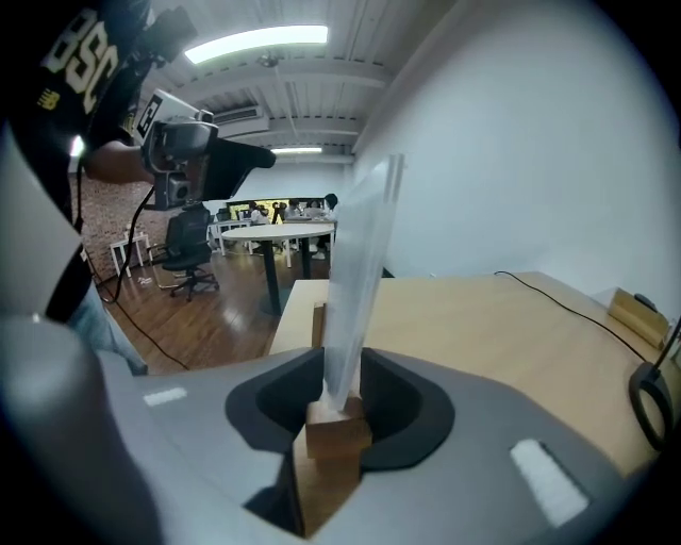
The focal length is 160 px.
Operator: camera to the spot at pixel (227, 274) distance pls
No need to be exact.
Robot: 90 in
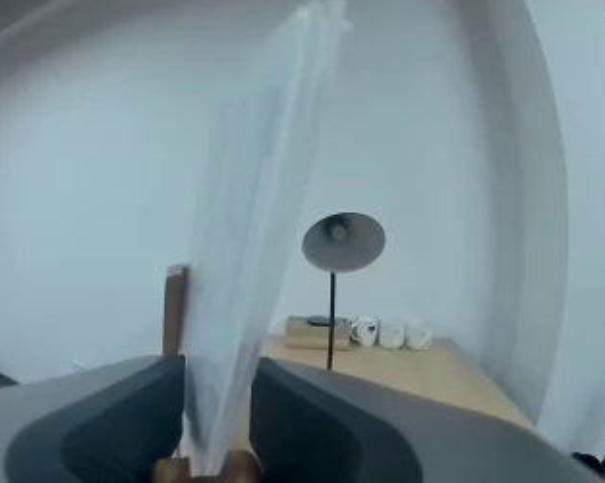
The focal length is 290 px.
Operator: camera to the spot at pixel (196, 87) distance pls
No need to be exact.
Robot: 43 in
